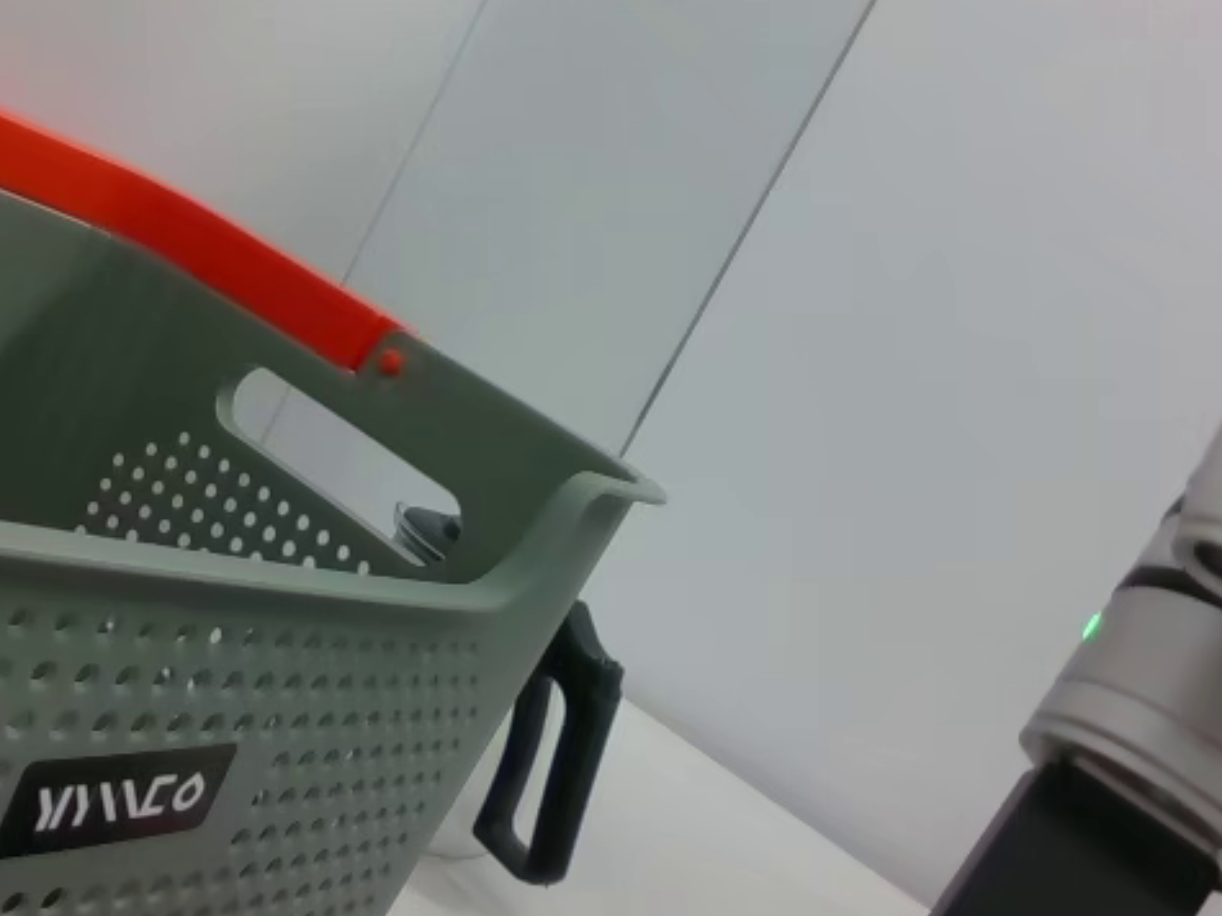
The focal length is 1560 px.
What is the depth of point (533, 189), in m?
0.779
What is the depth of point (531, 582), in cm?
37.8
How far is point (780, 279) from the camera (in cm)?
97.1
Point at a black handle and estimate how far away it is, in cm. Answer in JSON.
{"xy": [574, 662], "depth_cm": 58.5}
